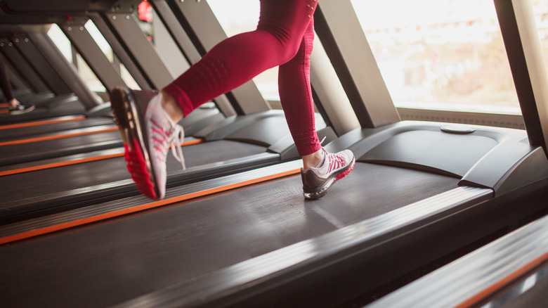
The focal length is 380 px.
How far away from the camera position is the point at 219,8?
3.21m

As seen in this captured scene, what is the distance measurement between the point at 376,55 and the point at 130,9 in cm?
272

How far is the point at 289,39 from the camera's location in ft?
3.31

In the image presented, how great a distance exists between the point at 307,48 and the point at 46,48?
6139mm

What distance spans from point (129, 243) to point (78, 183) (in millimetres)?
1066

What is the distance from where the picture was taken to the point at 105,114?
539 cm

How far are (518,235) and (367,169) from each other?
0.86 metres

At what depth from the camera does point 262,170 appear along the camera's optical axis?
208cm

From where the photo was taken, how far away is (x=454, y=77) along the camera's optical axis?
300 cm

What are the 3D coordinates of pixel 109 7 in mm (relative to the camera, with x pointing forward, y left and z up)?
(3658, 1594, 1417)

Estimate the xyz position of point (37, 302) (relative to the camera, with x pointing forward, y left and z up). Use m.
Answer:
(0.94, 0.59, -0.37)

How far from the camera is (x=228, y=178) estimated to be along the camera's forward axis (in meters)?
1.97

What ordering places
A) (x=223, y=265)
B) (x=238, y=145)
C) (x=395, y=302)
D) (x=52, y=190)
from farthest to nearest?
(x=238, y=145), (x=52, y=190), (x=223, y=265), (x=395, y=302)

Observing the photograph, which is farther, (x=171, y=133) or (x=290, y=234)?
(x=290, y=234)

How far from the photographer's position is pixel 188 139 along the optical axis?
3.26 metres

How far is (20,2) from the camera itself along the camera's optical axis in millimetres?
3336

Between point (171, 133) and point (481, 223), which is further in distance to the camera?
point (481, 223)

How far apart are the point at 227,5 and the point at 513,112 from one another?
253 centimetres

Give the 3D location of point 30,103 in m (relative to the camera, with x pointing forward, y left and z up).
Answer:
(7.08, 4.56, 0.94)

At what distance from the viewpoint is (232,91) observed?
3.29 m

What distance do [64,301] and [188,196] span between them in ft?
2.70

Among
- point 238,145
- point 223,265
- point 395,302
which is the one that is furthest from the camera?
point 238,145

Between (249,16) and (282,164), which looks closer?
(282,164)
